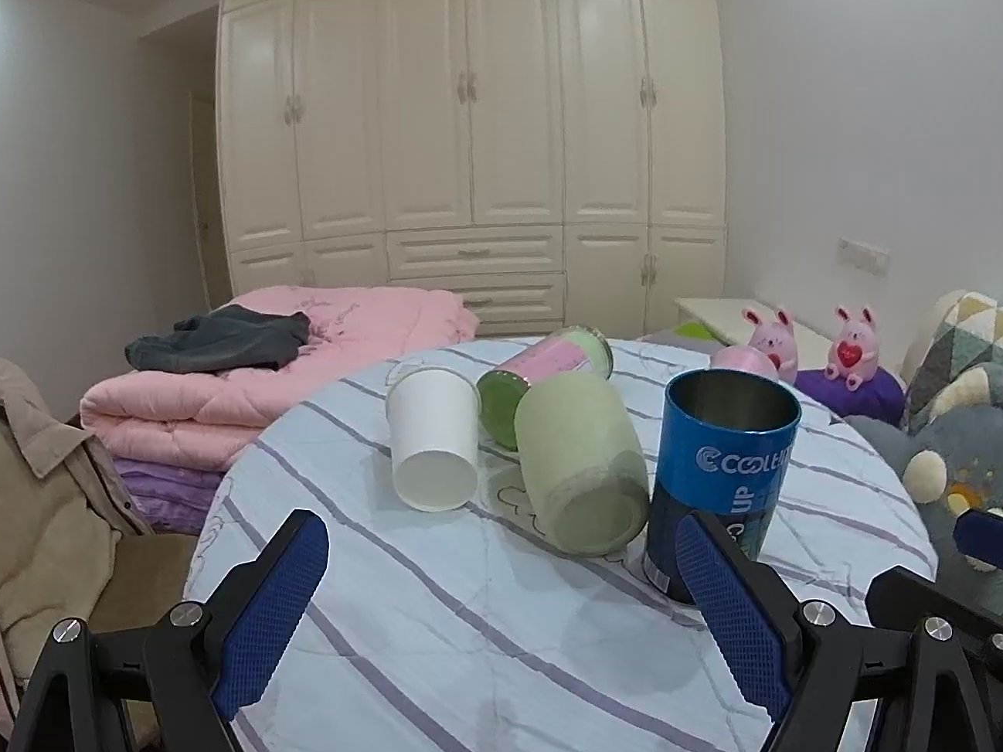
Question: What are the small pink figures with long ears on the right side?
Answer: Toy rabbits

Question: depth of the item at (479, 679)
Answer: approximately 6.9 inches

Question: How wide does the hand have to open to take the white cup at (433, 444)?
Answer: approximately 2.3 inches

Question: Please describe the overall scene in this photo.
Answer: A gripper is facing a round table with a striped cloth, where several cups and cans are placed. Behind it is a bedroom with a large cream wardrobe and folded pink bedding. A jacket hangs on the left, and soft toys sit on the right.

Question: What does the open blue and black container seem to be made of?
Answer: It seems to be made of metal, like a tin can.

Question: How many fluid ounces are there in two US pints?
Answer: There are 32 US fluid ounces in two US pints.

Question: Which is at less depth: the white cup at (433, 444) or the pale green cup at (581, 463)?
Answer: the pale green cup

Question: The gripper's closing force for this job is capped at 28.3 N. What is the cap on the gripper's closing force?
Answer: 28.3 N

